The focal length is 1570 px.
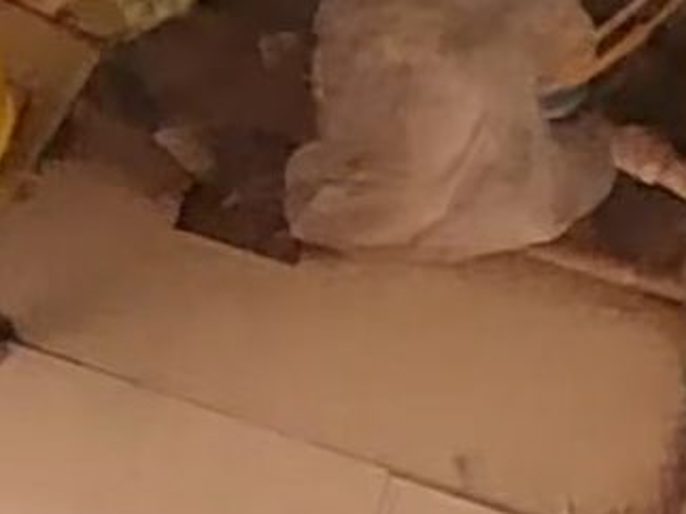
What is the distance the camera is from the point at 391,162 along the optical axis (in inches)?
55.49

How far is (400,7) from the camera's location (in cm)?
133.8

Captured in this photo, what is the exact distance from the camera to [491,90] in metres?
1.261

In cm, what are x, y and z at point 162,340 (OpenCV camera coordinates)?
(-16.5, 7.7, 142.9)

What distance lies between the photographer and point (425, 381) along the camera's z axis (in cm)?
141.6

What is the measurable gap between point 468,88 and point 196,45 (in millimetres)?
389

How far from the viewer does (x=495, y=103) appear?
1.270 meters

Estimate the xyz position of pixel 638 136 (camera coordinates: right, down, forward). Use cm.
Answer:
(24.7, -10.0, 132.8)

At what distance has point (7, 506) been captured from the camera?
1.356 metres

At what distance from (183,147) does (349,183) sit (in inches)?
6.48

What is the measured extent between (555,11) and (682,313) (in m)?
0.311

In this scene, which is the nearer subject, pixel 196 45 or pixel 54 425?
pixel 54 425

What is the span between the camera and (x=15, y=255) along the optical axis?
145.2 cm

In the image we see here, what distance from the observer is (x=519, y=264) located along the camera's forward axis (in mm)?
1454

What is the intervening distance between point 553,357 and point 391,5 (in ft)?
1.141

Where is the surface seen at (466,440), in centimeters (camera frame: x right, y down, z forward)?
(10.9, 16.2, 139.0)

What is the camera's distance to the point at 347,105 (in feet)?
4.548

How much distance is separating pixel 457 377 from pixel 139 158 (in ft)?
1.186

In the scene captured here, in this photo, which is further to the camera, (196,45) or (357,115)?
(196,45)

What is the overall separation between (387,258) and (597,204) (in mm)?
198
